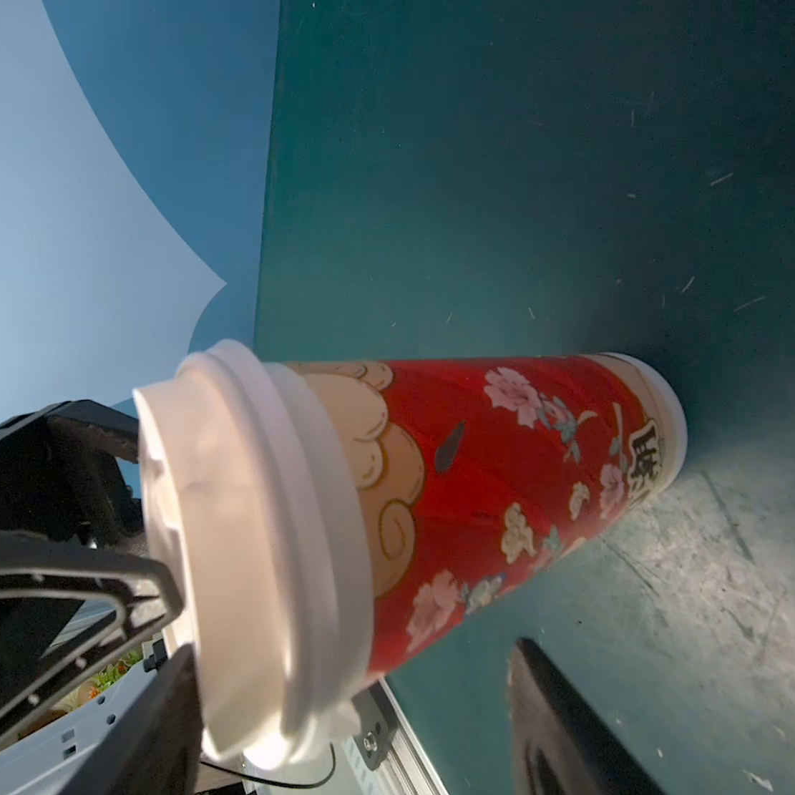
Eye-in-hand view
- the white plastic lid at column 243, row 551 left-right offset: Left by 1.8 centimeters.
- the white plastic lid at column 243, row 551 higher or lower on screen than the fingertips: Higher.
